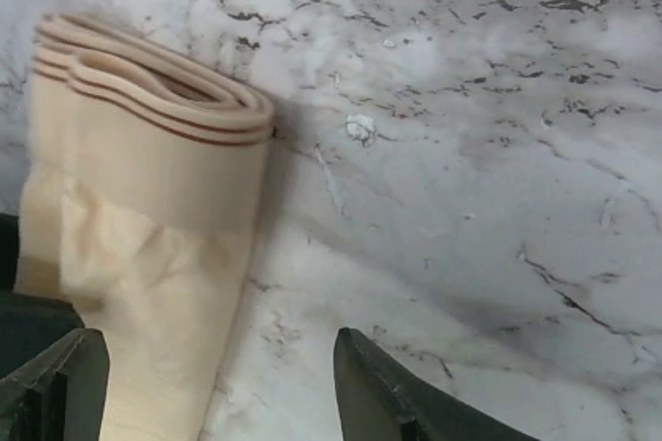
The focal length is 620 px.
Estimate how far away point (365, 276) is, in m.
0.171
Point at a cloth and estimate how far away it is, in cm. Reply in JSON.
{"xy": [146, 143], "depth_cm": 15.9}
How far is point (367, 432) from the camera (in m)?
0.107
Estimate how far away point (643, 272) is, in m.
0.129
